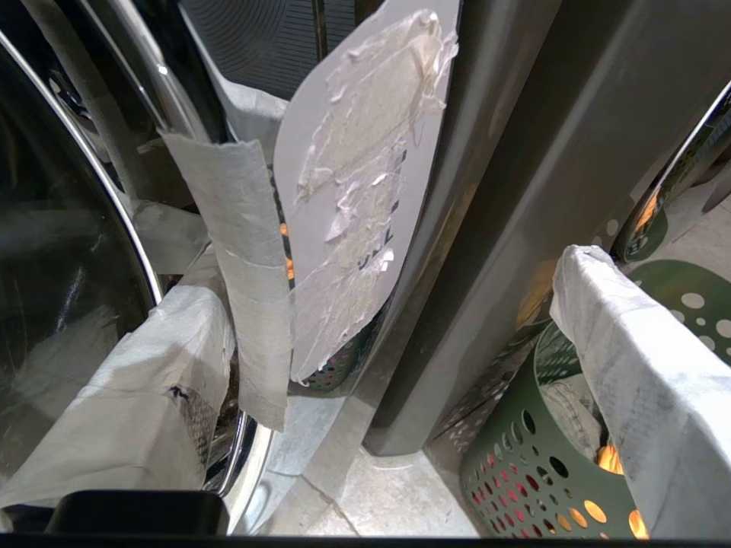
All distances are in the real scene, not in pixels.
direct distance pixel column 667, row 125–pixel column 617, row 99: 2.3 in
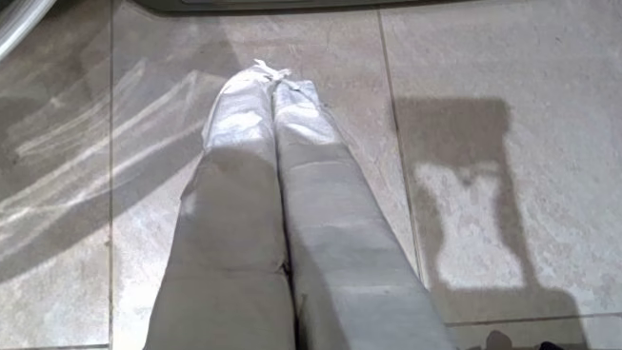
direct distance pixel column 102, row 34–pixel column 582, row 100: 22.9 in
